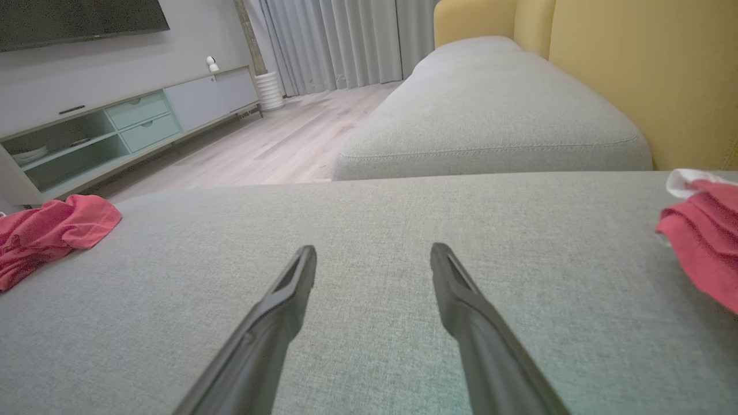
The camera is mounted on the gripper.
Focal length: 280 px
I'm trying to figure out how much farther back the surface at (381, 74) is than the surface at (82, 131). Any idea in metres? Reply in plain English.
In this image, the surface at (381, 74) is behind the surface at (82, 131) by roughly 1.8 metres.
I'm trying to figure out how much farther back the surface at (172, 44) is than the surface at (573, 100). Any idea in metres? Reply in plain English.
In this image, the surface at (172, 44) is behind the surface at (573, 100) by roughly 1.8 metres.
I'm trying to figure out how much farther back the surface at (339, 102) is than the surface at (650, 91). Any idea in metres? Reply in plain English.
In this image, the surface at (339, 102) is behind the surface at (650, 91) by roughly 2.4 metres.
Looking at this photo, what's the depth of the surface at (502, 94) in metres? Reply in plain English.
From the lens, the surface at (502, 94) is about 0.6 metres away.
